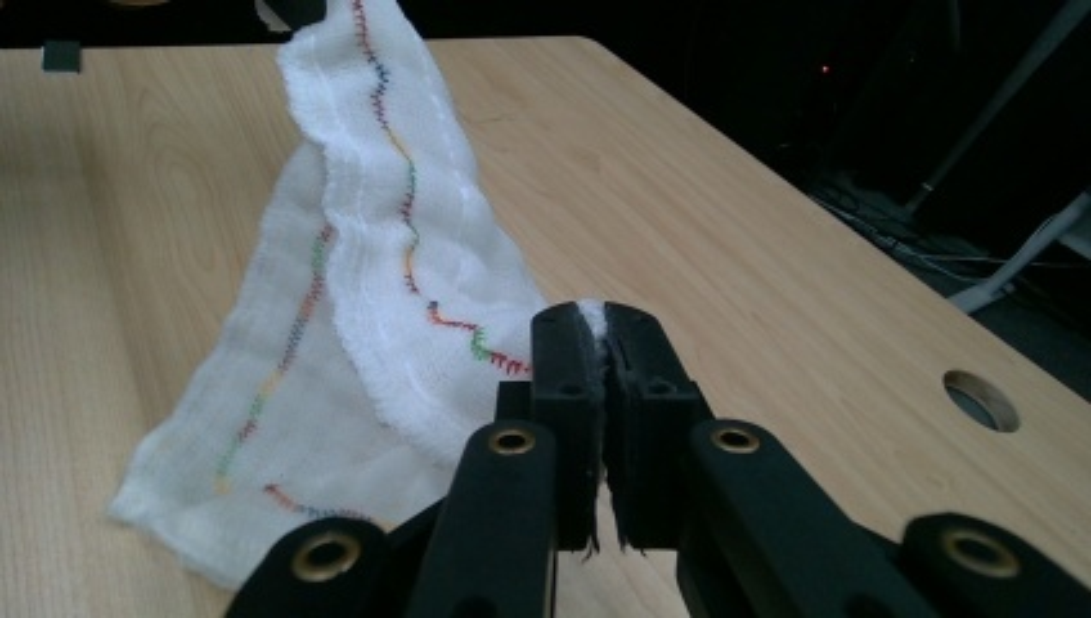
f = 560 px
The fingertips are 15.2cm off the tabletop.
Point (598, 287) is 0.0cm above the tabletop.
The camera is 23.3cm above the tabletop.
